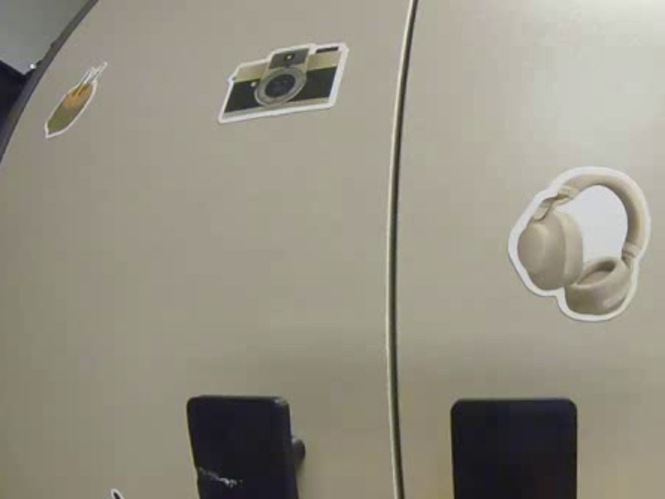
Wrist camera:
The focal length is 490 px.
> Estimate the distance between the camera and pixel x=115, y=357.
A: 20.5 centimetres B: 12.6 centimetres
A
> distance camera pixel x=411, y=287
A: 15.9 centimetres B: 9.2 centimetres C: 27.6 centimetres
A
> How much is the distance from pixel x=411, y=287 to pixel x=375, y=390?
A: 2.1 centimetres B: 4.1 centimetres
B
> From where the camera is, is pixel x=323, y=169 the more distant one compared to pixel x=375, y=390?
A: Yes B: No
A
> Is pixel x=547, y=226 nearer the camera than pixel x=260, y=72, or is it the reverse?
A: pixel x=547, y=226 B: pixel x=260, y=72
A
